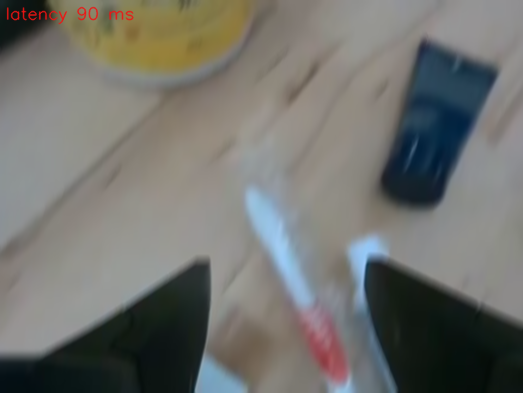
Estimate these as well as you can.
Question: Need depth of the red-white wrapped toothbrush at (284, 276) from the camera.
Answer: Approximately 17.8 cm.

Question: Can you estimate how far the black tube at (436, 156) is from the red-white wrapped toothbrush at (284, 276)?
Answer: Approximately 8.7 cm.

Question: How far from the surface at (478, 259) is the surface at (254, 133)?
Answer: Approximately 12.7 cm.

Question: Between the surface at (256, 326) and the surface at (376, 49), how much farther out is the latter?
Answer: Approximately 5.7 cm.

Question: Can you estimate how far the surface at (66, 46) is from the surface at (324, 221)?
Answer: Approximately 17.9 cm.

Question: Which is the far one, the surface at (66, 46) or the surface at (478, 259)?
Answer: The surface at (66, 46).

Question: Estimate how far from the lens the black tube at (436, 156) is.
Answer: Approximately 17.3 cm.

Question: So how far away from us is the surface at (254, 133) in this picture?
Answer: Approximately 20.6 cm.

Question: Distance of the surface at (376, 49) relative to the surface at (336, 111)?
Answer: Approximately 5.0 cm.

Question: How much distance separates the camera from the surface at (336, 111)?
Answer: Approximately 21.3 cm.

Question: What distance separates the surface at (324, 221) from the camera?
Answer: Approximately 18.9 cm.

